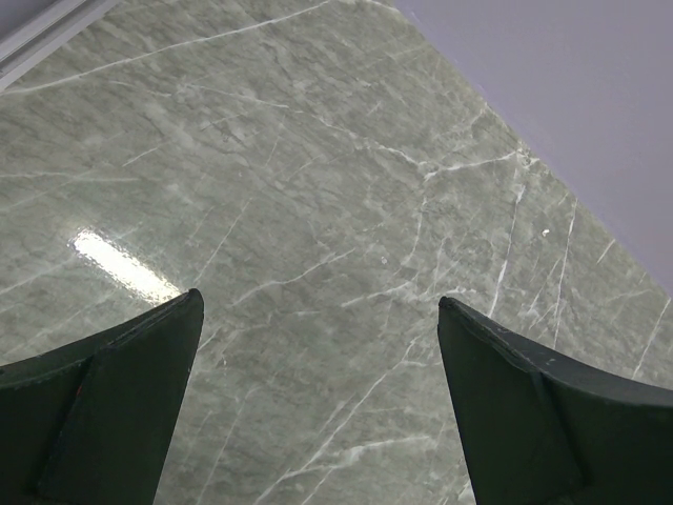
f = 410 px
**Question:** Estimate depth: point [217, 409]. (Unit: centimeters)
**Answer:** 31.8

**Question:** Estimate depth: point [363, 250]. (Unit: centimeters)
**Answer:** 40.3

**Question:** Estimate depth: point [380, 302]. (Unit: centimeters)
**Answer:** 40.0

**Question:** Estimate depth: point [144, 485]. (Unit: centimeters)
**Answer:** 10.8

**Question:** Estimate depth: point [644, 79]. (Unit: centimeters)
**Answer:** 41.9

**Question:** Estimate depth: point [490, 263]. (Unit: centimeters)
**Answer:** 47.5

